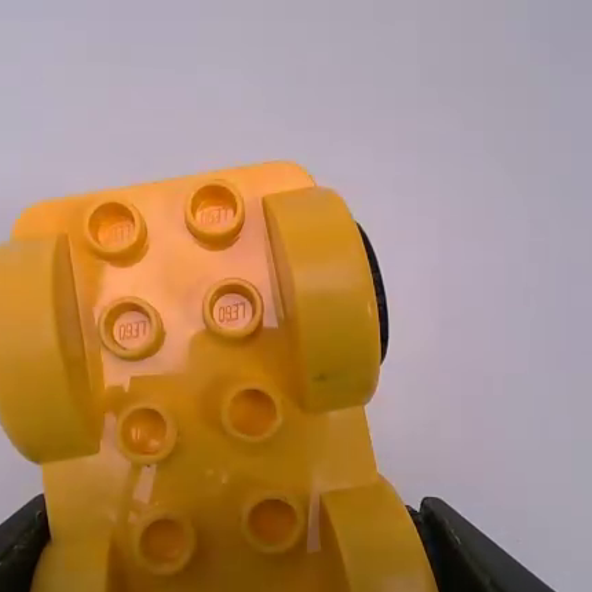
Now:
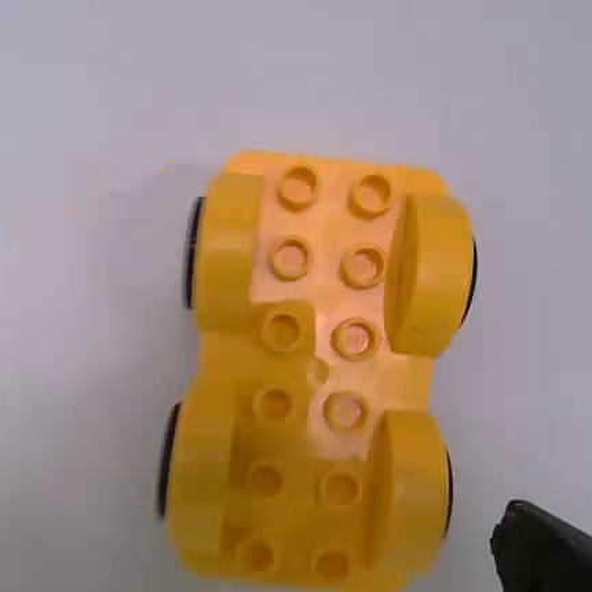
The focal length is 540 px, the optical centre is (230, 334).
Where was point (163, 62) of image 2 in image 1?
[297, 79]
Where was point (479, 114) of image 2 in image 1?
[539, 147]
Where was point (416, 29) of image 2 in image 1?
[496, 78]
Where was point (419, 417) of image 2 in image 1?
moved
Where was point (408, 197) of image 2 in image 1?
moved
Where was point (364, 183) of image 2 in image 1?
moved
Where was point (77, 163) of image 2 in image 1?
[221, 142]
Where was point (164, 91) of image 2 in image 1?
[294, 100]
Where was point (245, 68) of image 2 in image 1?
[358, 91]
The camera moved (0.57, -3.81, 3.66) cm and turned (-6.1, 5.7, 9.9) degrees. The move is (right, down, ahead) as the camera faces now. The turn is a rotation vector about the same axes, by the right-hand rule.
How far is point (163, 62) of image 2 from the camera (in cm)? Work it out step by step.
Same point in image 1: (297, 79)
Lens distortion: small
Corrected for the turn = (297, 79) rotated by (6.1, -5.7, -9.9) degrees = (193, 2)
Shift in y = 2 - 62 = -60 px
Pixels from centre = 2 - 334 = -332 px
Depth = (focal length * move down - pixels from centre * move ahead) / shift = (540 * (-3.81) - (-332) * 3.66) / (-60) = (-2057.4 - (-1215.12)) / (-60) = -842.28 / (-60) = 14.0 cm
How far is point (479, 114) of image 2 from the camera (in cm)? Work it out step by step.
Same point in image 1: (539, 147)
Lens distortion: small
Corrected for the turn = (539, 147) rotated by (6.1, -5.7, -9.9) degrees = (443, 44)
Shift in y = 44 - 114 = -70 px
Pixels from centre = 44 - 334 = -290 px
Depth = (focal length * move down - pixels from centre * move ahead) / shift = (540 * (-3.81) - (-290) * 3.66) / (-70) = (-2057.4 - (-1061.4)) / (-70) = -996 / (-70) = 14.2 cm
